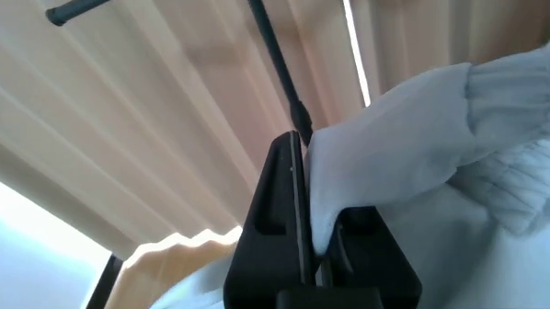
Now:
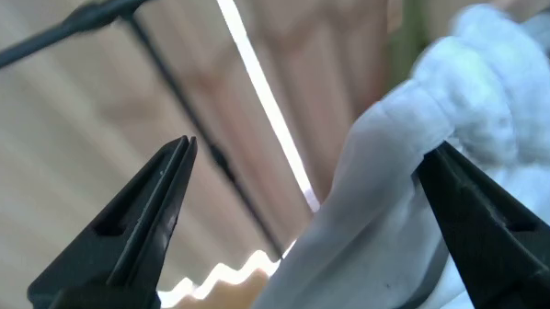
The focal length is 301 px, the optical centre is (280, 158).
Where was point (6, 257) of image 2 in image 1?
[98, 172]
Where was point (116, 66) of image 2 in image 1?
[208, 5]
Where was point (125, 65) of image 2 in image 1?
[217, 5]
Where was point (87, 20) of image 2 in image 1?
out of view
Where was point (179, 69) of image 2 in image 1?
[271, 15]
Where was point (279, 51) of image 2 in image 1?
[383, 5]
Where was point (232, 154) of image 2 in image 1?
[308, 114]
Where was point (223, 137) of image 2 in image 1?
[302, 94]
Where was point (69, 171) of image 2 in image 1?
[154, 105]
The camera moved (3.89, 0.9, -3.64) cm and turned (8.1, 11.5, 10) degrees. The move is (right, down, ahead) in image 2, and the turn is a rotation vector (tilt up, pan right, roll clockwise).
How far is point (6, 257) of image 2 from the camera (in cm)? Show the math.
Match in image 1: (98, 172)
Lens distortion: small
Corrected for the turn = (98, 172) rotated by (-8.1, -11.5, -10) degrees = (7, 265)
Shift in y = 265 - 257 = 8 px, too small to triangulate
Depth ≈ 99.4 cm
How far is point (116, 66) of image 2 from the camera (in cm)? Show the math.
Match in image 1: (208, 5)
Lens distortion: small
Corrected for the turn = (208, 5) rotated by (-8.1, -11.5, -10) degrees = (123, 66)
Shift in x = 123 - 116 = 7 px, too small to triangulate
Depth ≈ 69.2 cm
